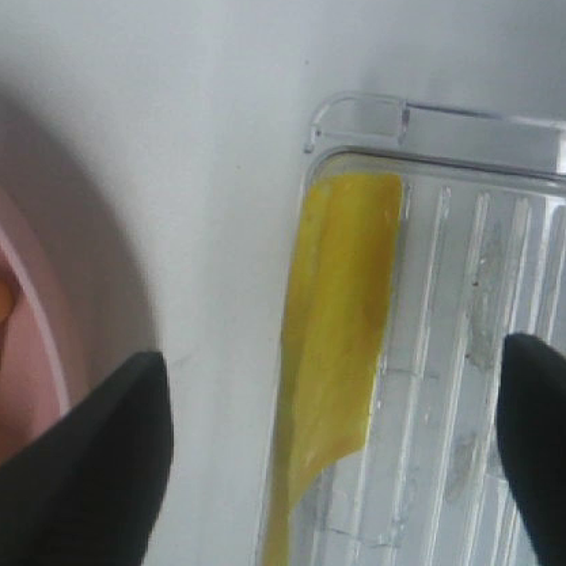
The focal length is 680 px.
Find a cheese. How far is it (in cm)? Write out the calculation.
Pixel: (335, 308)
Opposite edges: (281, 363), (375, 376)
Size in the image = √((375 - 281)² + (376 - 363)²) = 95 px
True size ≈ 2.8 cm
Depth = focal length × true size / size in the image = 680 × 2.8 / 95 = 20.0 cm
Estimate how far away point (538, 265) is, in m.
0.20
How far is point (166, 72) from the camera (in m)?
0.19
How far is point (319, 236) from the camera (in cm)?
18.9
